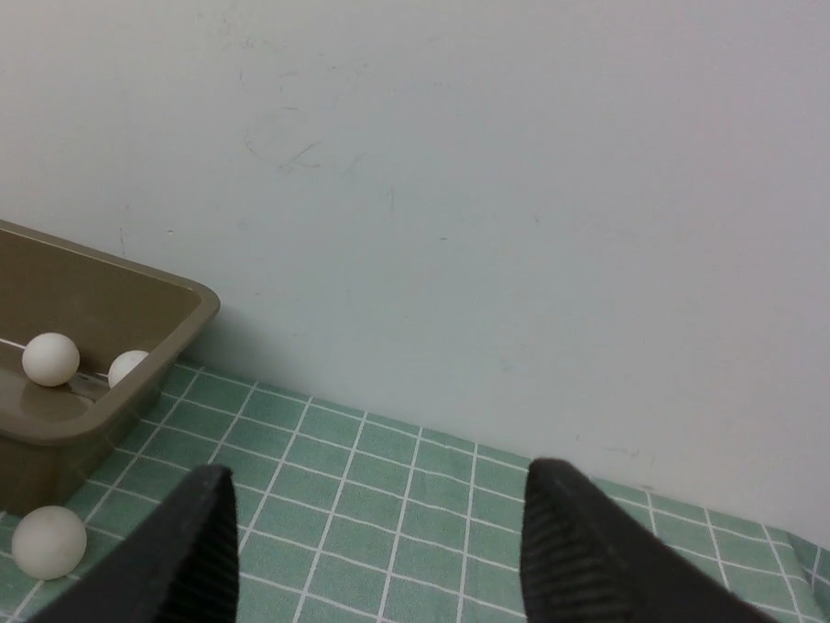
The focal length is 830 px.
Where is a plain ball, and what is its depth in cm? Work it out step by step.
Location: (50, 358)
Edge pixels: (30, 379), (70, 340)
Size in pixels = √((70 - 30)² + (379 - 340)²) = 56 px
Actual size ≈ 4.0 cm
Depth = focal length × actual size / size in pixels = 830 × 4.0 / 56 = 59.3 cm
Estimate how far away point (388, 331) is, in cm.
67.0
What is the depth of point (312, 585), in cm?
51.4
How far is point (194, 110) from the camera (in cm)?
62.1
